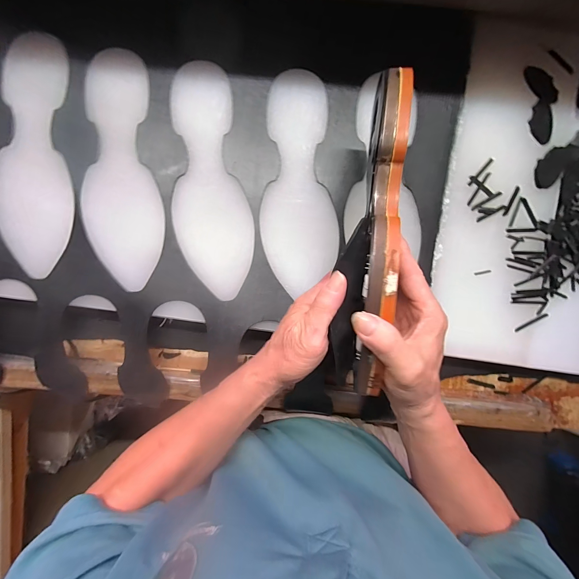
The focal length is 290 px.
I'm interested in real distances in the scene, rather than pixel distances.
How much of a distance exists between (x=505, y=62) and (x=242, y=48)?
32.9 centimetres

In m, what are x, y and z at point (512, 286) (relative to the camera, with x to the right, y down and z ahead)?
(0.290, -0.005, 0.381)

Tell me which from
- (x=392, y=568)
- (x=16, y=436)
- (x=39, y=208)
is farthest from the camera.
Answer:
(x=16, y=436)

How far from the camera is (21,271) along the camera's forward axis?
35.6 centimetres

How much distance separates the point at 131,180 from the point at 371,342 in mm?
343

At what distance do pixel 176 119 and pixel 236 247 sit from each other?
0.568ft

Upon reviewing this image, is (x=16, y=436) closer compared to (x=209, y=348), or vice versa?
(x=209, y=348)

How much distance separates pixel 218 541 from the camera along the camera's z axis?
0.205 metres

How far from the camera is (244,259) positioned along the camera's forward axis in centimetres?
36.8

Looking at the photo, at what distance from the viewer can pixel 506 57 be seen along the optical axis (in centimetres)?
36.7

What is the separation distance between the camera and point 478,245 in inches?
14.99

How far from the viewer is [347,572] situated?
0.176 meters

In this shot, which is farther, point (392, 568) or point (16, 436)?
point (16, 436)

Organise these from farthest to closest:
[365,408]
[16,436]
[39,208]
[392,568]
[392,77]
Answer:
[16,436]
[365,408]
[39,208]
[392,77]
[392,568]

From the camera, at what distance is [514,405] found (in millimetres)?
420

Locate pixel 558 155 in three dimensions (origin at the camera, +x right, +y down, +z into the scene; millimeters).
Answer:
(348, -173, 378)

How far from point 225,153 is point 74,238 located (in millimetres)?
214

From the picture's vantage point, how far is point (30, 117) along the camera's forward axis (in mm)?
354

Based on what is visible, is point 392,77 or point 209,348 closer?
point 392,77

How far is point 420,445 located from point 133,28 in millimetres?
560

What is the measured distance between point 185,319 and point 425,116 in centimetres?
39.7

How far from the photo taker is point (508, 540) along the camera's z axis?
26.8 centimetres

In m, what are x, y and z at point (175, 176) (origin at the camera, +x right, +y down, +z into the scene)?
(-0.141, -0.140, 0.362)
